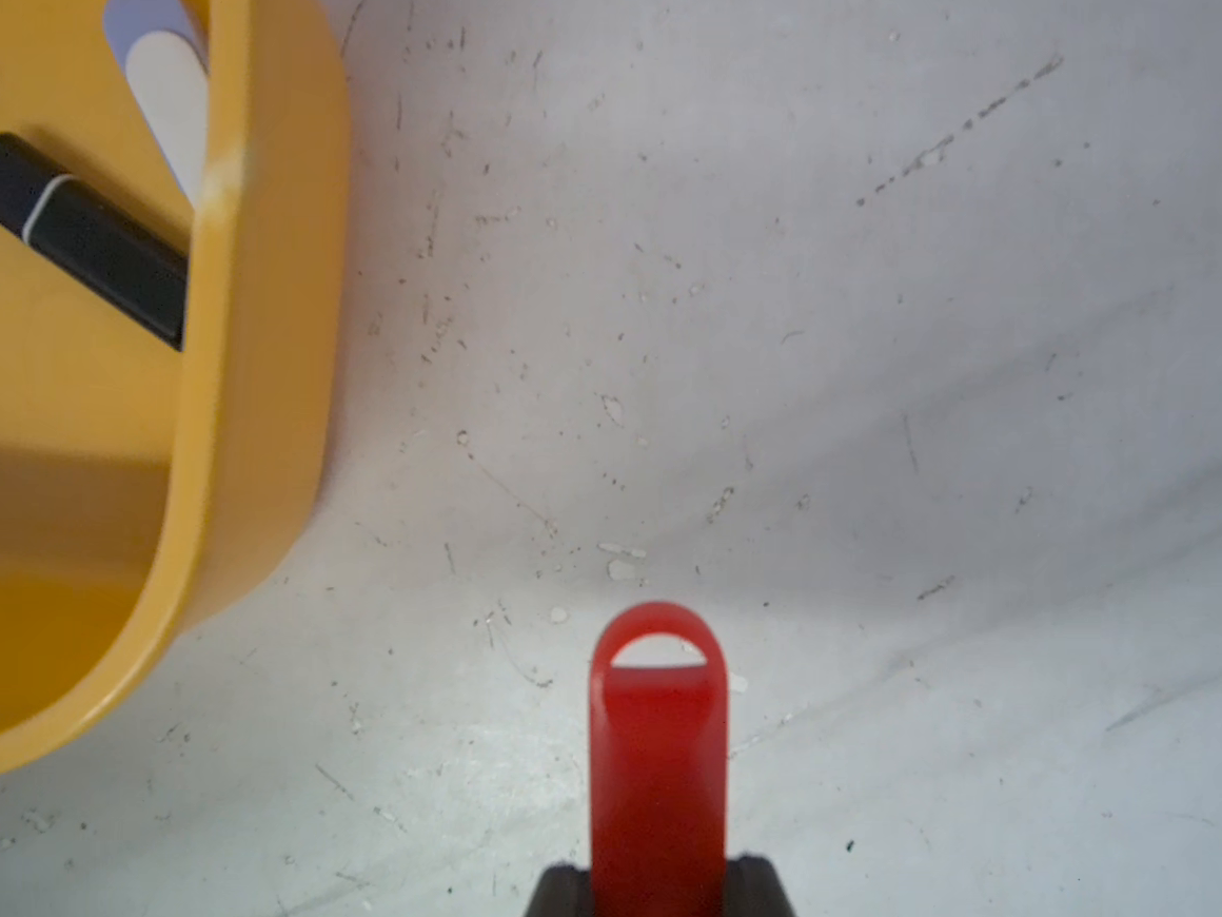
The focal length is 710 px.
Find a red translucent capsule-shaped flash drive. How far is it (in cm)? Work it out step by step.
Location: (658, 869)
Endpoints: (591, 852), (724, 854)
Apparent size = √((724 - 591)² + (854 - 852)²) = 133 px
Real size ≈ 1.5 cm
Depth = focal length · real size / apparent size = 710 · 1.5 / 133 = 8.0 cm
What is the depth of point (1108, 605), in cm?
17.2
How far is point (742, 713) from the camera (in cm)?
17.5
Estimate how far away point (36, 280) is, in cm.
16.5
